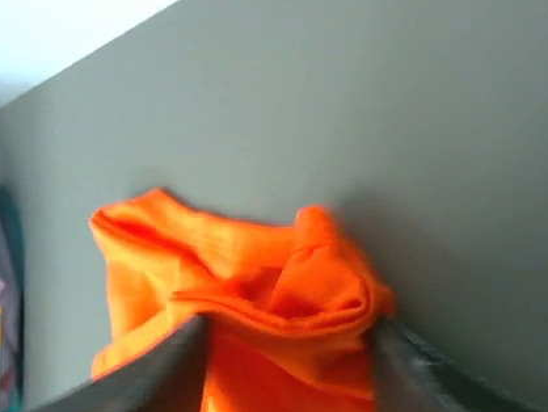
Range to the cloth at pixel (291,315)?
14.8 cm

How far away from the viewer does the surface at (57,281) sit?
41.1 cm

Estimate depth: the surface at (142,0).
26.0 cm

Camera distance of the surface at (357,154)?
15.4 cm

